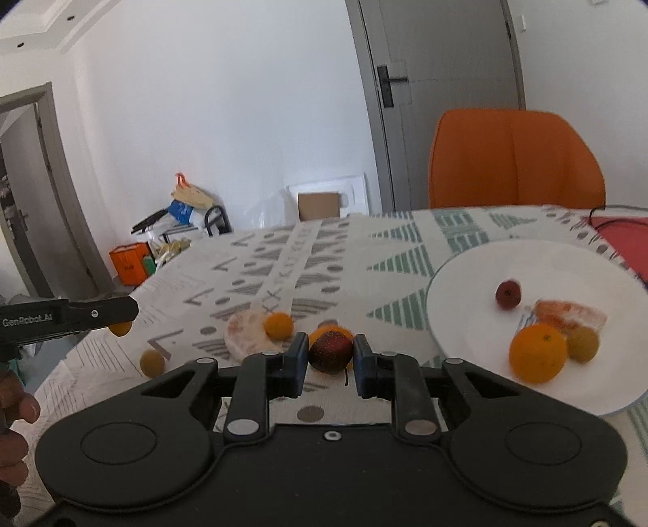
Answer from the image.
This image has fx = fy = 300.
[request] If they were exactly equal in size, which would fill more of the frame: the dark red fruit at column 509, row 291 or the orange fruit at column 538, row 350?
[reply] the orange fruit
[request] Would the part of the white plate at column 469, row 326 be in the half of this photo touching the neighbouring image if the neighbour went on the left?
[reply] no
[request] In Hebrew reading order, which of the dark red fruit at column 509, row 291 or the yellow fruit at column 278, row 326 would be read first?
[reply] the dark red fruit
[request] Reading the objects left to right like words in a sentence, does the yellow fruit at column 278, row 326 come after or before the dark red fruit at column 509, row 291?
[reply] before
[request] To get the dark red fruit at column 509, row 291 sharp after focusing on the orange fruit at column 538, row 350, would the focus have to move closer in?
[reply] no
